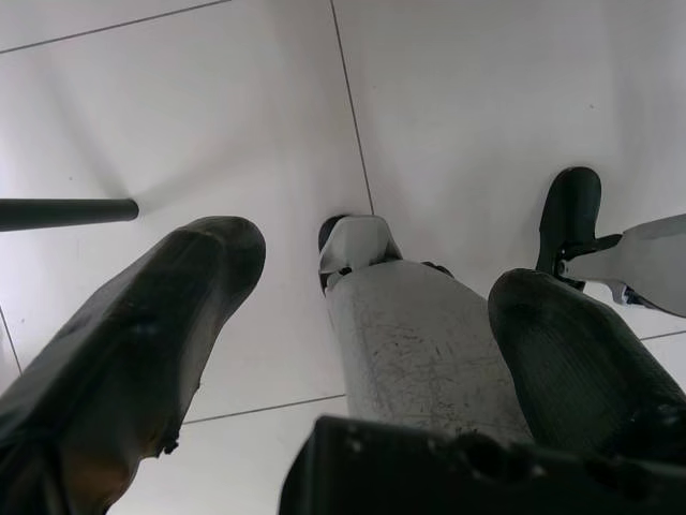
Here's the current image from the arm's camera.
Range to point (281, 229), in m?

0.589m

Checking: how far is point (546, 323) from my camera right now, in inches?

3.2in

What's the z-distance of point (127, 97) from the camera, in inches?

22.2in

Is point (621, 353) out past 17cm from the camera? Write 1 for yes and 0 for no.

0

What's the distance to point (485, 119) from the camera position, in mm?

565mm

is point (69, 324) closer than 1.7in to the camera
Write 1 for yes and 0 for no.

0

